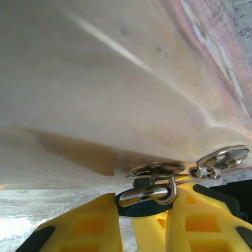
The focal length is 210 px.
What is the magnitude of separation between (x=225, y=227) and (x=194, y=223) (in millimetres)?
11

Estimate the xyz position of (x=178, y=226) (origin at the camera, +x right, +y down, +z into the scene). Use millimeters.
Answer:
(16, 31, 61)

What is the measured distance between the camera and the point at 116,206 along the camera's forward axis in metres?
0.077

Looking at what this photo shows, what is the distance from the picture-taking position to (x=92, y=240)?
0.058m

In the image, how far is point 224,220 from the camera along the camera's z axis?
0.063m

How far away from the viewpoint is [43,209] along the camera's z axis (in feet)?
0.576

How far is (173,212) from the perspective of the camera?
7.0 cm

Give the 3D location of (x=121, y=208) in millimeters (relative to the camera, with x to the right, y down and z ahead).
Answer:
(-2, 30, 75)

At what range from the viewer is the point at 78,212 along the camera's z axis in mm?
72

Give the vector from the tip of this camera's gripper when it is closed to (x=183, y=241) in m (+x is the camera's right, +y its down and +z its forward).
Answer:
(0.008, -0.003, -0.038)

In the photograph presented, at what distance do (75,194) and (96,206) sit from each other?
0.135 meters

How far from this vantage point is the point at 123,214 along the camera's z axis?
7.0 centimetres

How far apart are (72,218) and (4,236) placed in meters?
0.122

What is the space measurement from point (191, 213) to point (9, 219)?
143 mm

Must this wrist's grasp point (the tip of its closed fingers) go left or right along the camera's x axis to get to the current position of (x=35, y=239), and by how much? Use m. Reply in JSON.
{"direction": "left", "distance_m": 0.032}

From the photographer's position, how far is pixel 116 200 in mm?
80

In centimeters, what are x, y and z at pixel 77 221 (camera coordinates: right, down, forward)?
(-1.6, 3.1, 6.7)

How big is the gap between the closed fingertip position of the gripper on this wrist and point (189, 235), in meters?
0.037

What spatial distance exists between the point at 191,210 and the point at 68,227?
41 mm

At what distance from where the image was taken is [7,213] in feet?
0.503

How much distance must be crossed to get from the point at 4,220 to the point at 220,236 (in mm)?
154
